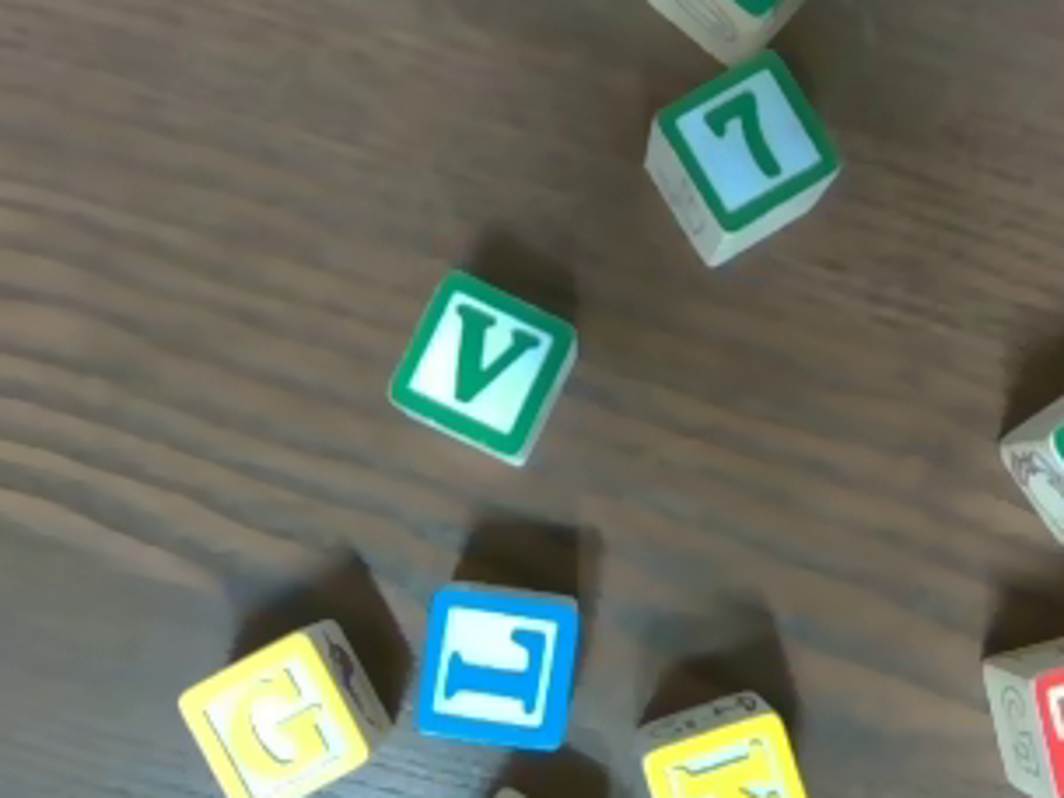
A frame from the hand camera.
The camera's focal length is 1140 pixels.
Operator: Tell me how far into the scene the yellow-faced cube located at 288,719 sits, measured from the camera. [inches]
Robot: 9.1
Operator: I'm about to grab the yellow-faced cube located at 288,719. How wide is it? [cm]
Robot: 3.5
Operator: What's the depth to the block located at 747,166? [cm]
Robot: 23.6
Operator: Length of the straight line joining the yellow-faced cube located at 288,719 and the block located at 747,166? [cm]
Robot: 14.8
